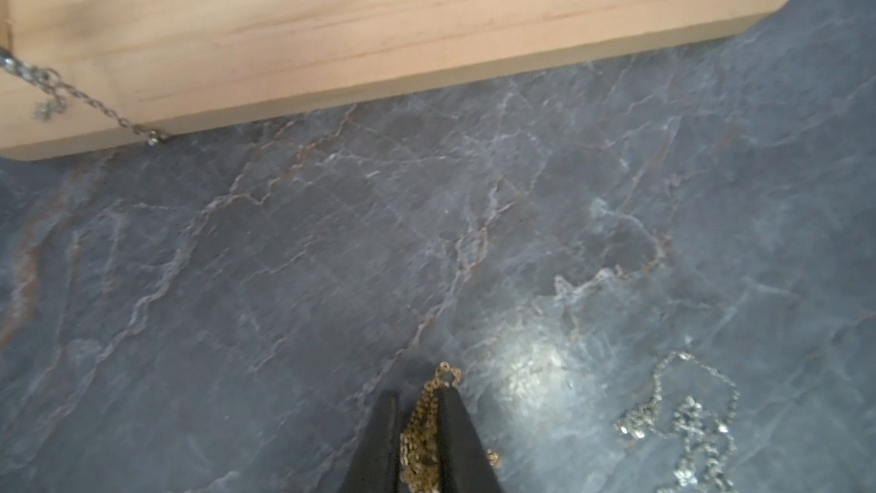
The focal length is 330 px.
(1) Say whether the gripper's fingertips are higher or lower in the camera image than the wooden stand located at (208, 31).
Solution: lower
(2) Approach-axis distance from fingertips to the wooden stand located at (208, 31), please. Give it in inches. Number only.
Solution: 1.6
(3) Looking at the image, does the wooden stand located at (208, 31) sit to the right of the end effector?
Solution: no
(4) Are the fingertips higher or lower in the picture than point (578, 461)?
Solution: higher
